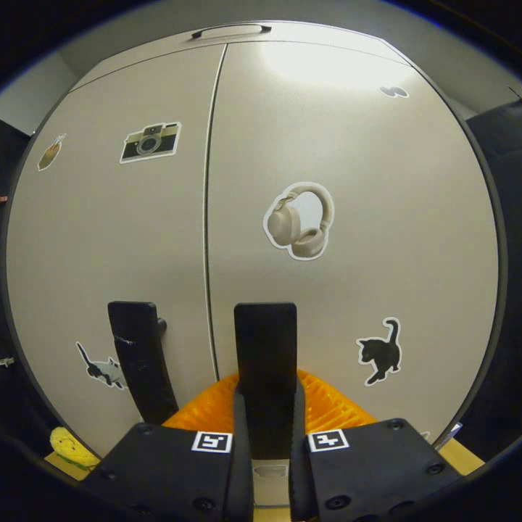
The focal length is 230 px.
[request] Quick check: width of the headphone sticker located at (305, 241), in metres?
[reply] Approximately 0.042 metres
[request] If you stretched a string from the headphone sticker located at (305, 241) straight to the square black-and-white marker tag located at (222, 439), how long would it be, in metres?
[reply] Approximately 0.125 metres
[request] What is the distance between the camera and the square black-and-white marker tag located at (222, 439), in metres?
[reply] Approximately 0.060 metres
